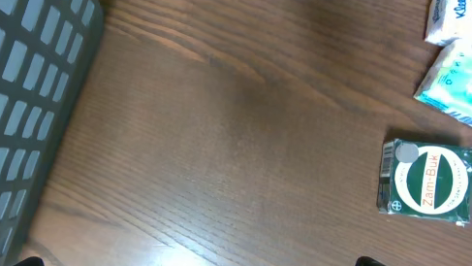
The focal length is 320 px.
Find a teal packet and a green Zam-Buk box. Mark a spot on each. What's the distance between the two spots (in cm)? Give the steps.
Teal packet: pixel (460, 89), depth: about 25.2 cm
Green Zam-Buk box: pixel (426, 169), depth: about 25.6 cm
Difference across the image: about 6.9 cm
Depth difference = 25.6 - 25.2 = 0.4 cm
Total distance = sqrt(difference across the image^2 + depth difference^2) = sqrt(6.9^2 + 0.4^2) = 6.9 cm
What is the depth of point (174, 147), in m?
0.310
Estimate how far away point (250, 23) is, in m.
0.307
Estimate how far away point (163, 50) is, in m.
0.317
